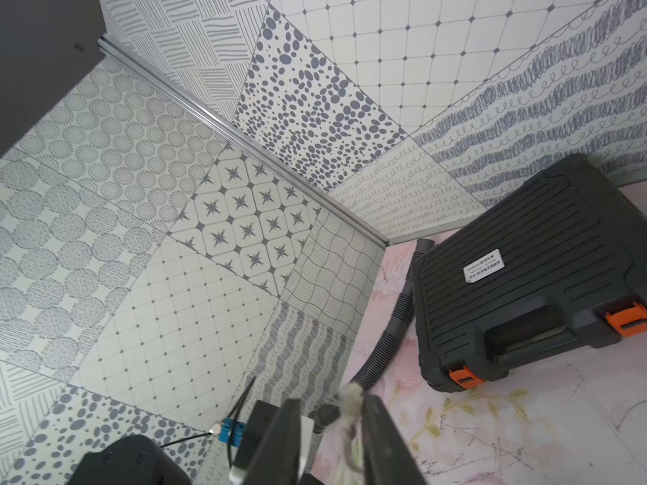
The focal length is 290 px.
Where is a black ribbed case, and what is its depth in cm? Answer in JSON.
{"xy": [543, 275], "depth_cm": 42.1}
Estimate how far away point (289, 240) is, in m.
0.889
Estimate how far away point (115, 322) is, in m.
0.660
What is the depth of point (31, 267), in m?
0.605
